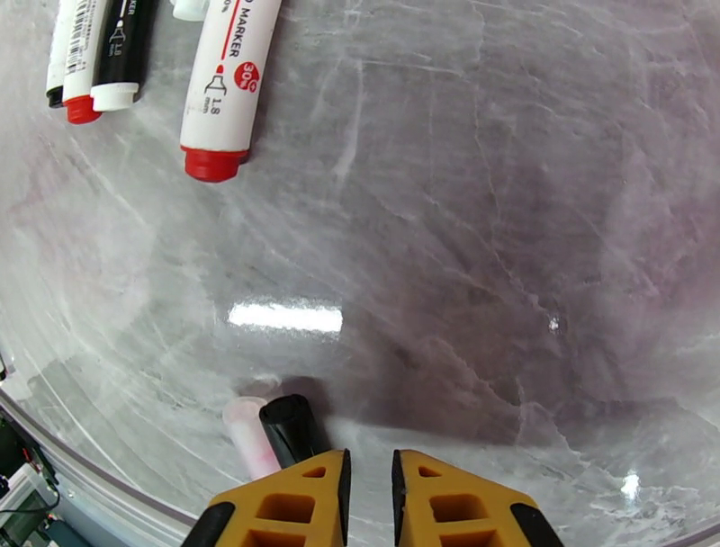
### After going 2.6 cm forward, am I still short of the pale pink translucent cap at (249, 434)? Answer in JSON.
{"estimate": false}

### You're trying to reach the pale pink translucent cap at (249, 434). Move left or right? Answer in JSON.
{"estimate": "left"}

